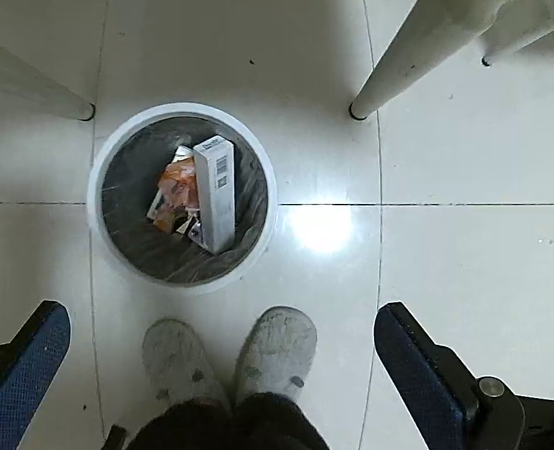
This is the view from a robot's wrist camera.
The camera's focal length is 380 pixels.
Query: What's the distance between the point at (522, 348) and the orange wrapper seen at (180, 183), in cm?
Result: 68.1 cm.
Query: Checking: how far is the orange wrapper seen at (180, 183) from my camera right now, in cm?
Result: 48.9 cm.
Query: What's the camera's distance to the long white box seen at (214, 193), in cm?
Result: 45.5 cm.
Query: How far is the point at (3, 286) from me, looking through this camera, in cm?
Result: 54.5 cm.
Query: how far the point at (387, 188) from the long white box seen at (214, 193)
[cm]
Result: 26.9 cm.
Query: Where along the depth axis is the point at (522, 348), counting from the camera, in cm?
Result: 58.9 cm.
